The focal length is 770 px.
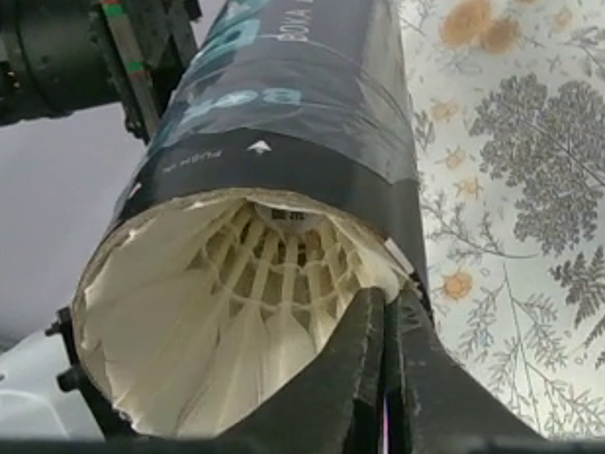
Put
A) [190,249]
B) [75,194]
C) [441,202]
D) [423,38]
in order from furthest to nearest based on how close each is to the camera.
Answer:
1. [75,194]
2. [423,38]
3. [441,202]
4. [190,249]

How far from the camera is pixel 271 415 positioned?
3.39 inches

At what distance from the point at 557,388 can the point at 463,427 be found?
0.337m

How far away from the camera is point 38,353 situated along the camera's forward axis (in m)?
0.449

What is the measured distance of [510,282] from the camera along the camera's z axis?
0.439 m

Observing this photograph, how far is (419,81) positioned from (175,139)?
44.3 centimetres

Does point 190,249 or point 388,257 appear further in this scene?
point 190,249

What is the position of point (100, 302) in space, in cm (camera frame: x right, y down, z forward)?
(-3.6, 1.3, 14.2)

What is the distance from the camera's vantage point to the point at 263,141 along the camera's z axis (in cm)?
14.7

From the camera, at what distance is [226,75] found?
179 millimetres

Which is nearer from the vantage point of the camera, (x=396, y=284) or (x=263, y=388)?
(x=396, y=284)

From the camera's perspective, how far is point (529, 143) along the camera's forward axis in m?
0.470

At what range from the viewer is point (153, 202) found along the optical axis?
5.31 inches

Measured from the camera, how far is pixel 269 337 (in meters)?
0.174

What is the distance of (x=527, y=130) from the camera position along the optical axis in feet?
1.560

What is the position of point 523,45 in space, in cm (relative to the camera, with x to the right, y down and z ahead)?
(15.1, -12.4, 50.9)

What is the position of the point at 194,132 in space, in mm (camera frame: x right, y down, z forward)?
(-21, -19, 154)

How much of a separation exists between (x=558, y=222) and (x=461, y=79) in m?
0.154

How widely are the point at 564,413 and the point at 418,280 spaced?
0.921 ft

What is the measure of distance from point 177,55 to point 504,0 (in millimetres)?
290

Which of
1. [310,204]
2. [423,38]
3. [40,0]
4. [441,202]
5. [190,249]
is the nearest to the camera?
[310,204]
